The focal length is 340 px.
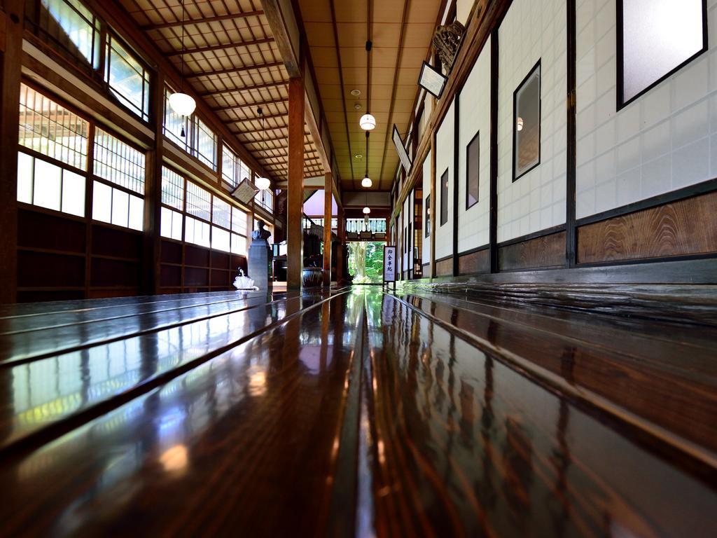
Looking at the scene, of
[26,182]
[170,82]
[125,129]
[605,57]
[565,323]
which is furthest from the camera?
[170,82]

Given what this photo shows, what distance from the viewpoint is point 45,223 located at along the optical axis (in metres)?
3.33

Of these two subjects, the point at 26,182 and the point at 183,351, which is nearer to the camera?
the point at 183,351

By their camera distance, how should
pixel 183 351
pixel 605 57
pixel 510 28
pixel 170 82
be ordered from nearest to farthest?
pixel 183 351 < pixel 605 57 < pixel 510 28 < pixel 170 82

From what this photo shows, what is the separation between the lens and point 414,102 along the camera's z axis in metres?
5.98

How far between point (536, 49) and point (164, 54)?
16.5ft

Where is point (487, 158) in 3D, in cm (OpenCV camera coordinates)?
(110, -94, 286)

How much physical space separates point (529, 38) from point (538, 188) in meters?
0.99

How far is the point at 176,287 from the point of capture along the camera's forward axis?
18.4 feet

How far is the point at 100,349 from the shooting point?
455 mm

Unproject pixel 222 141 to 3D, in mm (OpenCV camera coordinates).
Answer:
(-2792, -2606, 6879)

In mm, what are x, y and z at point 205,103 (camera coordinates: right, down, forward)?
(-2748, -2975, 6027)

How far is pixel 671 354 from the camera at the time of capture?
0.49 metres

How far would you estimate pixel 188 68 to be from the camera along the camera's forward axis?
513 cm

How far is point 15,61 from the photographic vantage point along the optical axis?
222 cm

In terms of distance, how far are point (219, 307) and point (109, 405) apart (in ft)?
3.24

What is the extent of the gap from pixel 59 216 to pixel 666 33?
187 inches

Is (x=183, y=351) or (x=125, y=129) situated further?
(x=125, y=129)

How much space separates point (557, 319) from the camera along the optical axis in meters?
0.94

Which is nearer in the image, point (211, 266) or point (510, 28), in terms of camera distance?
point (510, 28)

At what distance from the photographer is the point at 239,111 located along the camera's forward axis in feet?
20.9

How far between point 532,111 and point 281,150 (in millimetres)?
6972

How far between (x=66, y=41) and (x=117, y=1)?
0.94m
